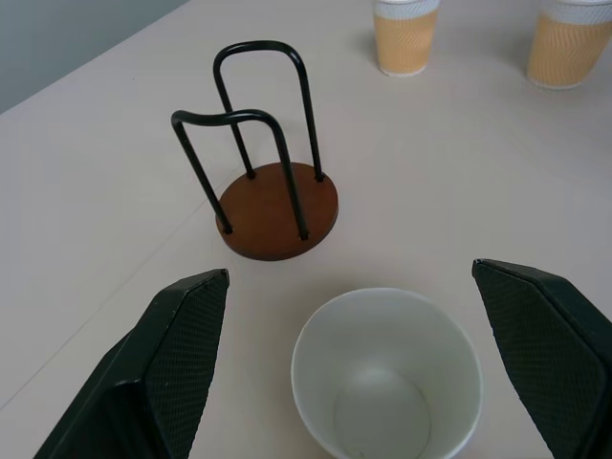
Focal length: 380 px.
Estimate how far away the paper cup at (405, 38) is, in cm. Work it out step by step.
Physical size ≈ 5.5 cm
Edge pixels: (376, 38), (431, 38)
Size in pixels = 431 - 376 = 55 px
Distance = focal length * physical size / size in pixels = 380 * 5.5 / 55 = 38.0 cm
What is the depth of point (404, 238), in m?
0.28
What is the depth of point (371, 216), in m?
0.30
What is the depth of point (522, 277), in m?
0.08
